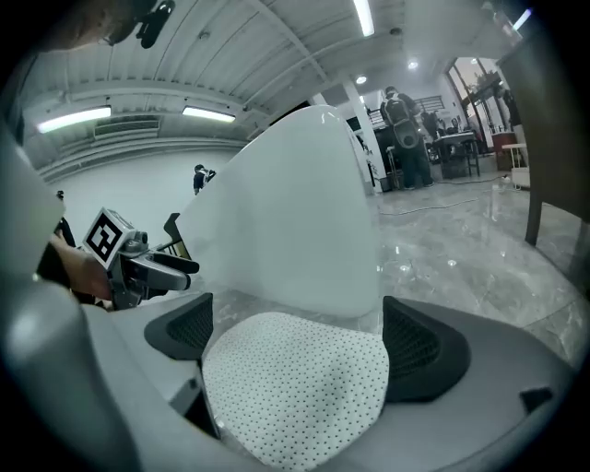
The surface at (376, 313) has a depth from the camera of 35 cm.
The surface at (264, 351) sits 34 cm from the camera.
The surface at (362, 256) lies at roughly 31 cm from the camera.
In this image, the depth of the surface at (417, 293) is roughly 34 cm.
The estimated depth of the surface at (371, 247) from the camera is 31 cm.
